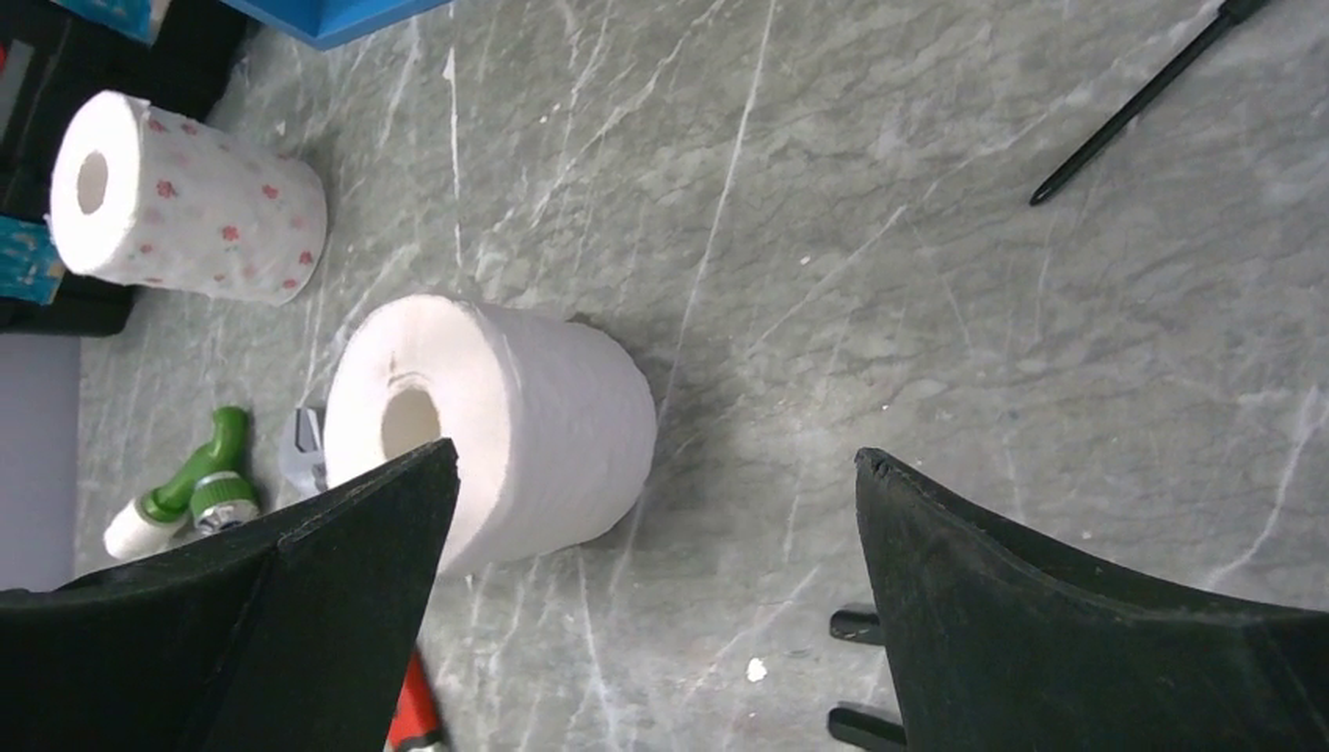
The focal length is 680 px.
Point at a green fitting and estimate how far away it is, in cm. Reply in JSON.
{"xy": [218, 458], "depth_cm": 48.1}
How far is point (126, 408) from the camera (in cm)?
59.6
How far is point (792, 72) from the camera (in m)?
0.31
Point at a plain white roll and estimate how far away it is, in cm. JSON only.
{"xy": [505, 379], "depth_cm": 24.8}
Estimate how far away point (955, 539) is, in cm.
9.3
